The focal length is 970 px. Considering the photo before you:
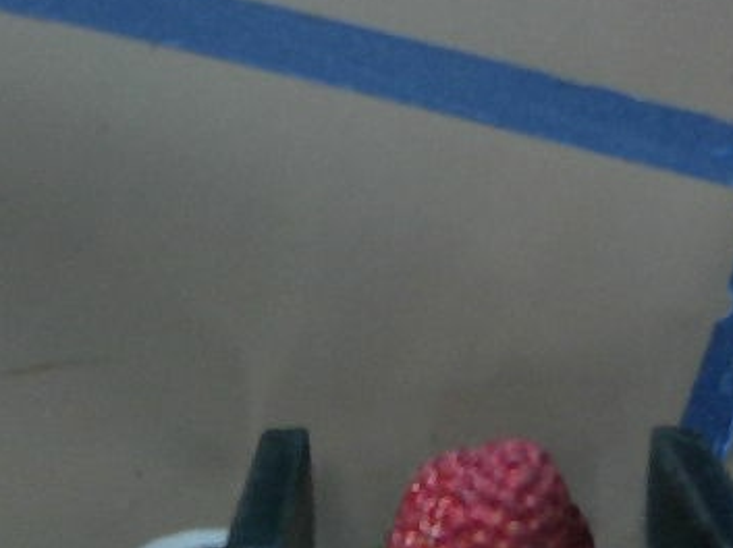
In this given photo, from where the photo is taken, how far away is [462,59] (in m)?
0.15

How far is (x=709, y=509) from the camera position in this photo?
126 mm

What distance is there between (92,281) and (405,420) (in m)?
0.06

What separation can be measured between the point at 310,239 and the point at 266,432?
3.2 centimetres

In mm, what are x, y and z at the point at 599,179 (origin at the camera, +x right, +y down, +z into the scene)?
(36, -15, 149)

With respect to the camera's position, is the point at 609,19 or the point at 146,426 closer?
the point at 609,19

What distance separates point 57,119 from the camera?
15.3cm

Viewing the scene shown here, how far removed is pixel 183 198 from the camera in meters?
0.15

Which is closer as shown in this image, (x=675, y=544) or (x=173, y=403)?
(x=675, y=544)

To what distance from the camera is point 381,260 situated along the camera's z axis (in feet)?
0.51

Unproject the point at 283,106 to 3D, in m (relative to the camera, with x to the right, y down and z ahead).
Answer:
(-0.013, -0.026, 0.150)

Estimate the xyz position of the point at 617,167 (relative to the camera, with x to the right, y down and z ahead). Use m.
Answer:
(0.039, -0.017, 0.148)

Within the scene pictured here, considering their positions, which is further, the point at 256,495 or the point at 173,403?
the point at 173,403

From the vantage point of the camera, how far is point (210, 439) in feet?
0.54

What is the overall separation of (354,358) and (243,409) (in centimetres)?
2.1

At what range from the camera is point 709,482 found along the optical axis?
5.20 inches

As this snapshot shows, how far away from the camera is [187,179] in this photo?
0.15 metres

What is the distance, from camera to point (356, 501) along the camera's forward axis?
0.543 feet

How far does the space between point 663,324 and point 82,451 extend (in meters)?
0.10

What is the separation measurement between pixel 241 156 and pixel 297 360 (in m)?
0.03

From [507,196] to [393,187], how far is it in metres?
0.02
